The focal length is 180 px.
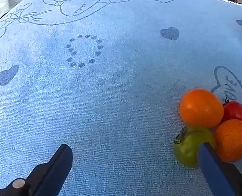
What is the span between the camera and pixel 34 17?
28.7cm

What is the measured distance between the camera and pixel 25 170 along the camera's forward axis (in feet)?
0.438

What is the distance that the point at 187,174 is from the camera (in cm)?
13.8

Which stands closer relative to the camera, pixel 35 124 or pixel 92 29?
pixel 35 124

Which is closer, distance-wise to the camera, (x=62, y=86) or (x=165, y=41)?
(x=62, y=86)

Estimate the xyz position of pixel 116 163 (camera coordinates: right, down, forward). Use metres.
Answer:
(-0.005, 0.054, 0.144)

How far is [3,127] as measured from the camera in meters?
0.156

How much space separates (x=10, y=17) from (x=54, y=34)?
0.152 metres

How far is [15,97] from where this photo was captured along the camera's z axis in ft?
0.585

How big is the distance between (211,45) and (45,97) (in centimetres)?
24.5

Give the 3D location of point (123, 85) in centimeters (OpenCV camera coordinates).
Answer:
(0.2, -1.3, 19.4)

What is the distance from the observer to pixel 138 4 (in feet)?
1.053

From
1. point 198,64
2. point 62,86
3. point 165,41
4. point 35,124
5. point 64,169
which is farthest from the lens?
point 165,41

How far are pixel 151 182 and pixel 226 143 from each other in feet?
0.228

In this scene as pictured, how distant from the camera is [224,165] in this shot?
0.082 meters

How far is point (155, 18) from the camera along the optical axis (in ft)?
0.941

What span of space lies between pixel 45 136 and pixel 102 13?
0.230 meters

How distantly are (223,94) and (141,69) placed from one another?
0.102 metres

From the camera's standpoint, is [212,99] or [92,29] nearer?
[212,99]

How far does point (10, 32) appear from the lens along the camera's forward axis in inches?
10.24

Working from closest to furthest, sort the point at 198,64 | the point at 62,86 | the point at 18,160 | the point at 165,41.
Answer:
the point at 18,160
the point at 62,86
the point at 198,64
the point at 165,41

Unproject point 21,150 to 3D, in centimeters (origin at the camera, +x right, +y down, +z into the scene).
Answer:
(-9.2, 4.7, 14.5)

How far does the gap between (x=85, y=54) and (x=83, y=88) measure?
0.187 feet
